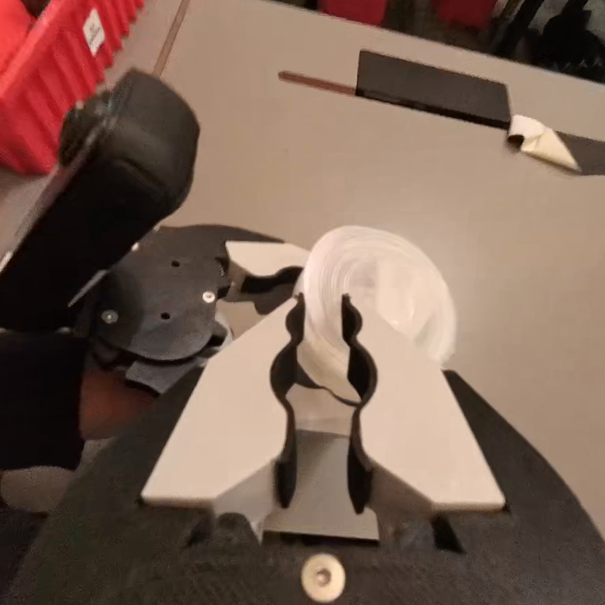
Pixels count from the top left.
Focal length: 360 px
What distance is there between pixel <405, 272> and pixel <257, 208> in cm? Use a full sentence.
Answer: From pixel <405, 272> to pixel <257, 208> it is 30.4 centimeters.
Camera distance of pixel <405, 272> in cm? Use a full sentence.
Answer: The photo places pixel <405, 272> at a depth of 18.3 centimeters.
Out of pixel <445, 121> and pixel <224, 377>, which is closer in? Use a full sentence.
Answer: Out of pixel <445, 121> and pixel <224, 377>, closest to the camera is pixel <224, 377>.
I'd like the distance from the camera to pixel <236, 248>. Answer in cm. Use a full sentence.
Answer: Pixel <236, 248> is at a depth of 20.5 centimeters.
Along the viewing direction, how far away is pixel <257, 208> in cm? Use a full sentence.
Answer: Pixel <257, 208> sits 45.1 centimeters from the camera.
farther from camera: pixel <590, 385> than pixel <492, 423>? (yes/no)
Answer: yes
